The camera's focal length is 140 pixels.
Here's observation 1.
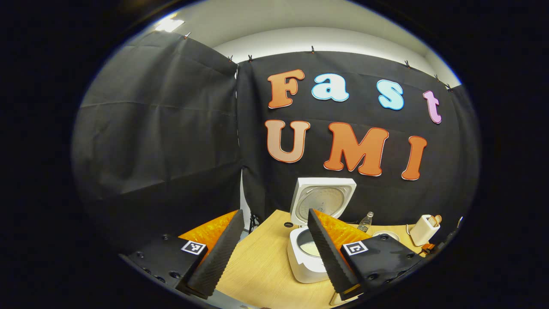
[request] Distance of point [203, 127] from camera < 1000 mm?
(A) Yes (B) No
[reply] A
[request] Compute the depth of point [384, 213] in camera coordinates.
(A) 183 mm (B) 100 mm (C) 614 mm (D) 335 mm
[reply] C
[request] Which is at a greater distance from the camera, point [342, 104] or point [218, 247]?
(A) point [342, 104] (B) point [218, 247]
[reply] A
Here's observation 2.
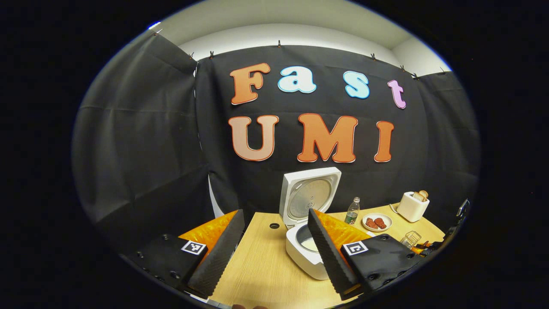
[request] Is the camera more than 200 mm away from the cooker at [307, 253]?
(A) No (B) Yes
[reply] B
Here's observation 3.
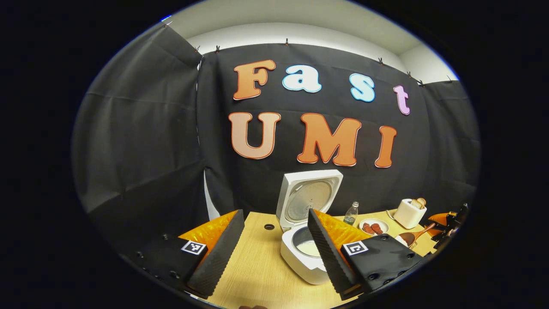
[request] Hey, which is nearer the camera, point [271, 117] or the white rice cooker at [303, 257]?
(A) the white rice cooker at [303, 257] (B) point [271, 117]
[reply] A
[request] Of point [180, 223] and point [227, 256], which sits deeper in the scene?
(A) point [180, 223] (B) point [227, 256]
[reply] A
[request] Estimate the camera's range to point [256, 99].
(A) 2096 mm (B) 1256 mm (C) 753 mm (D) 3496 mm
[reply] C
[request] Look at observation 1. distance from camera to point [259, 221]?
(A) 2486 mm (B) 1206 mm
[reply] B
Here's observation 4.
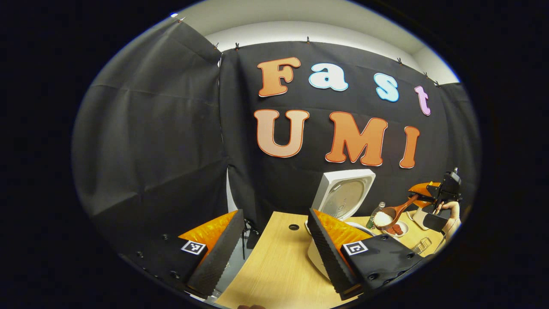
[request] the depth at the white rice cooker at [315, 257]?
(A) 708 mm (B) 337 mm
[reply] B
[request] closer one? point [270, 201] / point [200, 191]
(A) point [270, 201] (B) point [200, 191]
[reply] B
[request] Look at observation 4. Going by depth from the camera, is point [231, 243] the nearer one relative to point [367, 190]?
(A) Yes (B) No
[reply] A
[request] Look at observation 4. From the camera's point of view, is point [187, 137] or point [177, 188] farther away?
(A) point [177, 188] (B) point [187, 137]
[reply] B
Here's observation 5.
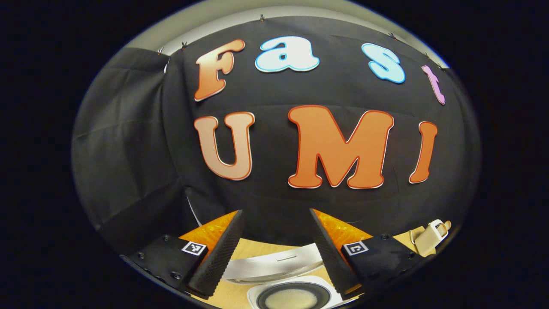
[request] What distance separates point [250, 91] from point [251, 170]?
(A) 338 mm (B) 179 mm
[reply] A
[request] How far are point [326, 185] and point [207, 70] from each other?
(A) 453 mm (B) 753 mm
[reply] B
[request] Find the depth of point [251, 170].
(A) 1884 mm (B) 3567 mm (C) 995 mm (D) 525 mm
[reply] D
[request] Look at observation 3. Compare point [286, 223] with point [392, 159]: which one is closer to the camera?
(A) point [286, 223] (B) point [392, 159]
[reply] A
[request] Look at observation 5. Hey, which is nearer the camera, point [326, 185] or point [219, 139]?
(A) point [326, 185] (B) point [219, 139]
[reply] A
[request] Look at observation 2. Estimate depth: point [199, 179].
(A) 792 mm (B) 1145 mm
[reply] A
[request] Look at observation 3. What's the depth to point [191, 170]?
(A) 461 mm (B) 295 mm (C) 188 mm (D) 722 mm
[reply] D
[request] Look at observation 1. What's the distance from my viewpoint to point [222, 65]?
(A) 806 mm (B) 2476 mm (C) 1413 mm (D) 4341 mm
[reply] A
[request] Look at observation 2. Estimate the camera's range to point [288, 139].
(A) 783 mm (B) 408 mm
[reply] A
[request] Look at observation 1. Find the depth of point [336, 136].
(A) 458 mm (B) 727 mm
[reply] B
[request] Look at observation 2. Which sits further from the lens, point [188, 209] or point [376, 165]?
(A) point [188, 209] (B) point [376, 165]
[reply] B
